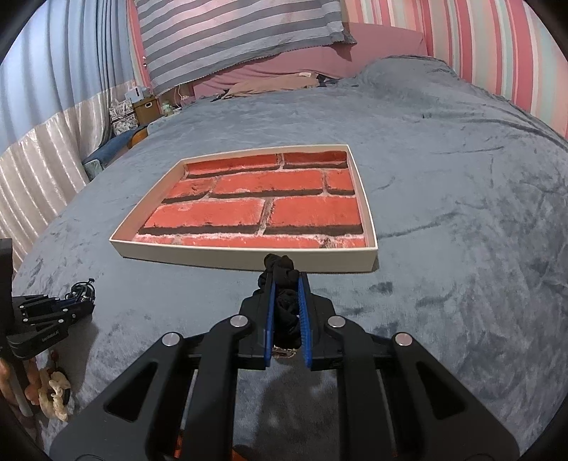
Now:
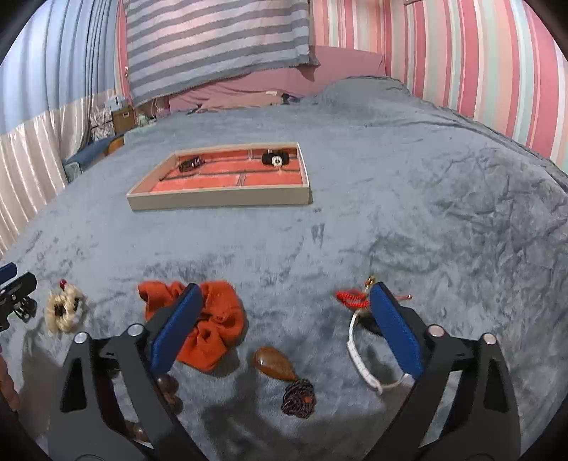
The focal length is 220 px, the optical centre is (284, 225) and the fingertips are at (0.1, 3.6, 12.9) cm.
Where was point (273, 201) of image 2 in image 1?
[319, 267]
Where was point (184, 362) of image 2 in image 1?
out of view
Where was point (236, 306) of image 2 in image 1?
out of view
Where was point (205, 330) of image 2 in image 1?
out of view
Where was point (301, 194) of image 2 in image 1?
[363, 260]
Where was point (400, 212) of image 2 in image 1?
[496, 288]
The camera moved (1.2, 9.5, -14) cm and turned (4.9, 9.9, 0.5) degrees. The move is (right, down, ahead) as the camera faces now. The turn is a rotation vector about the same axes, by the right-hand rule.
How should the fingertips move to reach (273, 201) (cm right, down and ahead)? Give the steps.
Match in image 1: (319, 267)
Lens distortion: small
With the camera's turn undone = (319, 267) rotated by (-4.9, -9.9, -0.5) degrees = (281, 286)
Disparity in y = 286 - 201 = 85 px
Pixels from centre = 286 - 225 = 61 px
Depth = (focal length × move down - pixels from centre × move ahead) / disparity = (220 × 9.5 - 61 × (-14)) / 85 = (2090 - (-854)) / 85 = 2944 / 85 = 34.6 cm
Right of the camera = (x - centre x) × depth / focal length = (273 - 284) × 34.6 / 220 = -1.7 cm
Down from the camera = (y - centre y) × depth / focal length = (201 - 225) × 34.6 / 220 = -3.8 cm
From the fingertips = (right, down, depth) - fingertips = (-1.7, -3.8, 34.6) - (0.1, 3.6, 12.9) = (-1.8, -7.4, 21.7) cm
Between the fingers? no
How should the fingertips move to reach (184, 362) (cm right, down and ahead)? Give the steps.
Match in image 1: out of view, so can't triangulate
Depth by eye ≈ 13.8 cm
Right of the camera ≈ -8.0 cm
Down from the camera ≈ 11.0 cm
From the fingertips = (right, down, depth) - fingertips = (-8.0, 11.0, 13.8) - (0.1, 3.6, 12.9) = (-8.1, 7.4, 0.9) cm
Between the fingers? no
